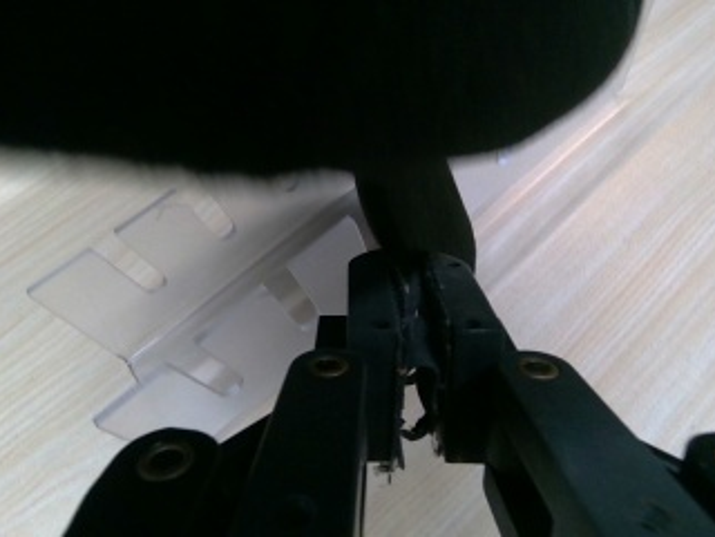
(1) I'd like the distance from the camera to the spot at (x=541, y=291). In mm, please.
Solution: Depth: 220 mm.
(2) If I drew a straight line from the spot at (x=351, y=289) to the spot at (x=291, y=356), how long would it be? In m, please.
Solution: I'd say 0.112 m.
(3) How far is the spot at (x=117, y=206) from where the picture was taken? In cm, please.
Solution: Looks like 29.7 cm.
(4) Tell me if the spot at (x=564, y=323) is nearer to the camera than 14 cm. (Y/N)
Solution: N.
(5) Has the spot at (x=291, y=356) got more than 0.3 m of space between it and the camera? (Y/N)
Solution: N.
